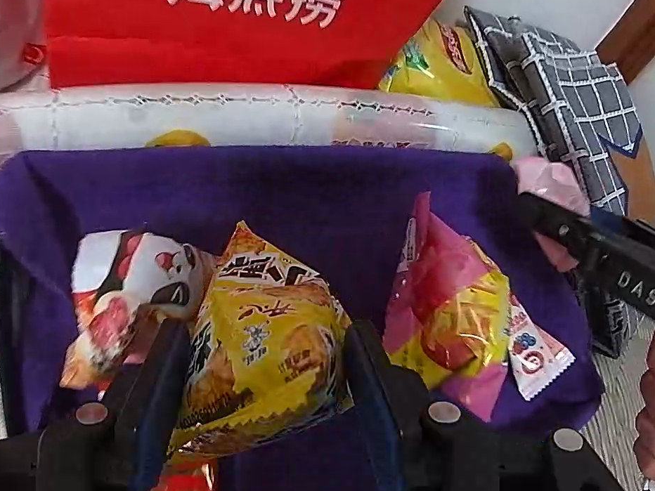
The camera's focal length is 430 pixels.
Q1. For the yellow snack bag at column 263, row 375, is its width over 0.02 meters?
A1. Yes.

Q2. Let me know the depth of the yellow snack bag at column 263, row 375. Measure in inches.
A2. 3.7

